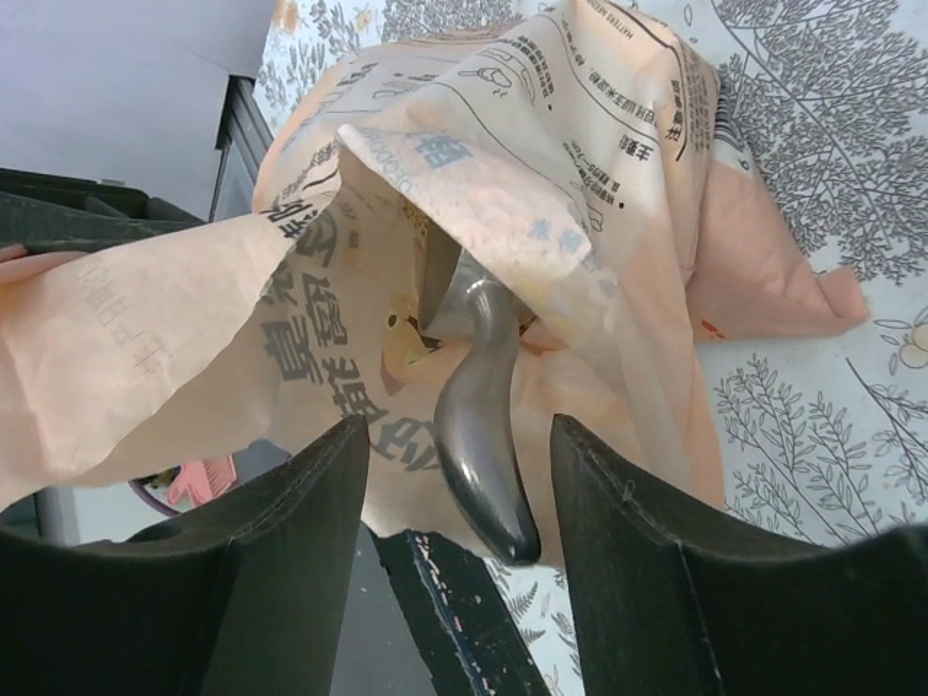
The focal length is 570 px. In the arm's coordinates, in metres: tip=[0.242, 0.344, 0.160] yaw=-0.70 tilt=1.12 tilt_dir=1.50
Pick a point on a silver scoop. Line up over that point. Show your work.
Silver scoop: at (487, 485)
Going straight down, the gripper lands at: (721, 387)
Offset right in the picture: about 0.024 m (as if seen from straight overhead; perspective puts the point's pixel left of the landing spot)
Offset up in the picture: about -0.007 m
Picture right, in the arm's axes = (cos(yaw), sin(yaw)) = (cos(-0.70), sin(-0.70)) = (0.765, -0.644)
Picture up, in the arm's axes = (-sin(yaw), cos(yaw)) = (0.644, 0.765)
Move = offset right * picture right + offset up * picture up = 0.024 * (0.765, -0.644) + (-0.007) * (0.644, 0.765) = (0.014, -0.021) m
New position = tip + move = (0.242, 0.344) + (0.014, -0.021) = (0.256, 0.323) m
Length of the move = sqrt(0.014^2 + (-0.021)^2) = 0.025 m
Lined up before moving (within 0.02 m)? 0.025 >= 0.02, so no
